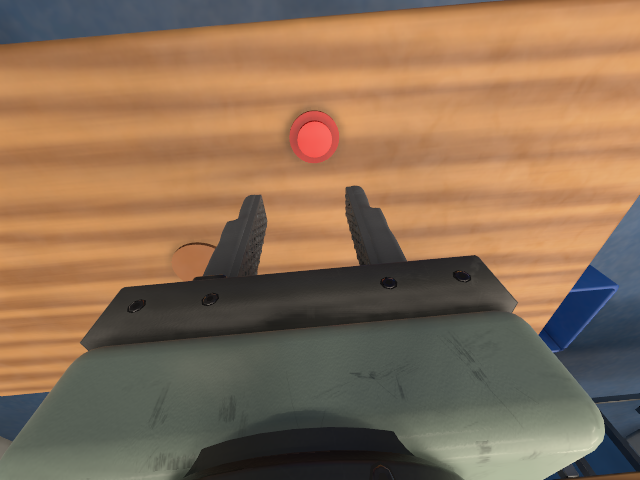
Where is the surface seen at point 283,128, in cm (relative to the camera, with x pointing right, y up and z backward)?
(-3.7, 11.2, -25.6)

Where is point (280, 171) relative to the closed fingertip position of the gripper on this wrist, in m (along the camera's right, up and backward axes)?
(-0.034, 0.053, -0.120)

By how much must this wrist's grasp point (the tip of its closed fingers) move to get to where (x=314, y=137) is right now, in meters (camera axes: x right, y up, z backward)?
(0.004, 0.077, -0.087)

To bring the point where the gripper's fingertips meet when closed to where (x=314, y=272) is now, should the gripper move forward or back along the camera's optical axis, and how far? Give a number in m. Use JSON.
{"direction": "back", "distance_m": 0.084}

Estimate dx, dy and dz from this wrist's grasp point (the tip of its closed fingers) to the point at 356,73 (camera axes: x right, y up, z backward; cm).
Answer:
(4.3, 12.9, -7.1)

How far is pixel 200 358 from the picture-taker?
0.057 meters

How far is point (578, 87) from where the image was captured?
0.821 ft

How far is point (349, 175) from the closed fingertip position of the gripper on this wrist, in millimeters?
143

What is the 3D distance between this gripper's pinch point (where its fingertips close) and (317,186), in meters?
0.139

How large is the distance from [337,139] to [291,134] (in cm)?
4.6

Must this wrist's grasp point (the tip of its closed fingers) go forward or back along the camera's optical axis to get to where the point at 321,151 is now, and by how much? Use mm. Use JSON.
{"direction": "forward", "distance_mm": 96}

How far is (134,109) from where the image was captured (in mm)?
239

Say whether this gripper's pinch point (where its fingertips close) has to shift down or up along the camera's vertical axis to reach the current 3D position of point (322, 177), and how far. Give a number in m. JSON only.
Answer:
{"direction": "up", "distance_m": 0.048}

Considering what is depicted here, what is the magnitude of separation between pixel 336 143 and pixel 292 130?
4.6 cm

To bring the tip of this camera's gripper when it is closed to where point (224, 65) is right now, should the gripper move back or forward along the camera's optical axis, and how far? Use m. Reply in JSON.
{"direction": "forward", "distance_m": 0.062}

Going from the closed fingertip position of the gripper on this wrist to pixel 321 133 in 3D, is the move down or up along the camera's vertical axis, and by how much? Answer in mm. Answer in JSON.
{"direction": "up", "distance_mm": 80}

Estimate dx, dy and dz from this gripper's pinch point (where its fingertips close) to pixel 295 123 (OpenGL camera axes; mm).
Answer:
(-14, 90, -86)

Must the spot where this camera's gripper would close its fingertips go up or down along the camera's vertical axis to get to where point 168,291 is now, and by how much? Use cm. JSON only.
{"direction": "down", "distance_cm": 3.8}

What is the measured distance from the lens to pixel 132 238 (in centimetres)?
32.1

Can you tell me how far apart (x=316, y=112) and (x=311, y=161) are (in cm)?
4.7
